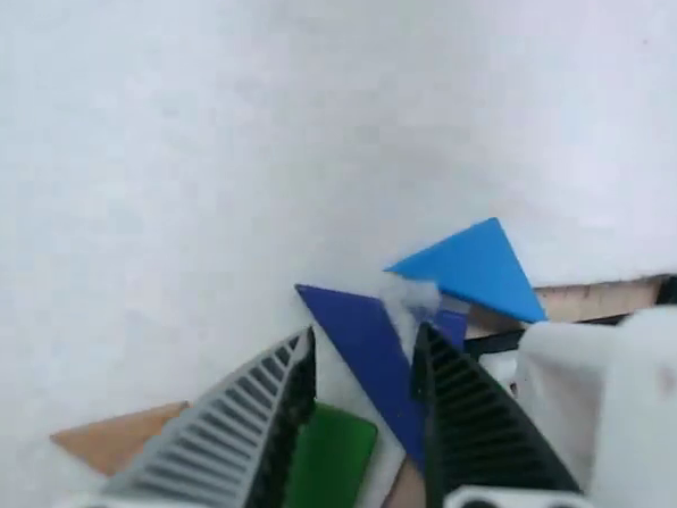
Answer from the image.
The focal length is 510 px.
How far is it from the dark blue triangle at (349,316) over to the small tan triangle at (122,435)? ~2.9 in
Compute the norm of the vector from the green square at (326,464) to the spot at pixel (456,130). ~4.1 in
Work out how far the green square at (326,464) is from the camera's viewpoint. ~5.6 in
Say the depth of the dark blue triangle at (349,316). ~5.8 in
Find the distance between the light blue triangle at (474,271) and the spot at pixel (257,192). ~2.7 in
From the spot at pixel (205,255), how far is the spot at pixel (538,165)? ~4.0 in
Straight-line distance, the spot at pixel (14,434) to the spot at pixel (345,44)? ~5.9 in
Please report the distance between the lens and the spot at pixel (34,409). ~5.9 in
